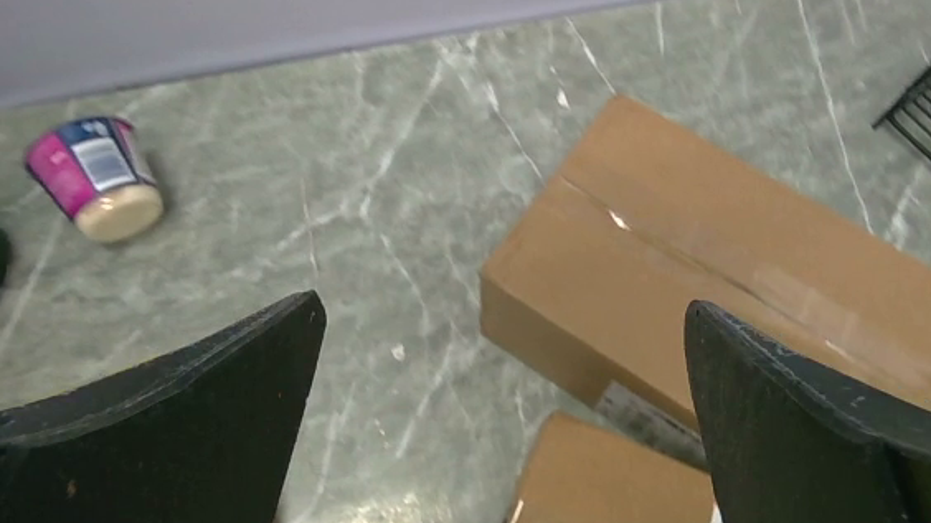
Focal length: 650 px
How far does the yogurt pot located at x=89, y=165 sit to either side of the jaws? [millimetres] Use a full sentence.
For the fingers to line up with the yogurt pot located at x=89, y=165, the hand should shift 284 mm to the left.

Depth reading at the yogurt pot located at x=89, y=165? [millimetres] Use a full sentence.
From the lens, the yogurt pot located at x=89, y=165 is about 421 mm away.

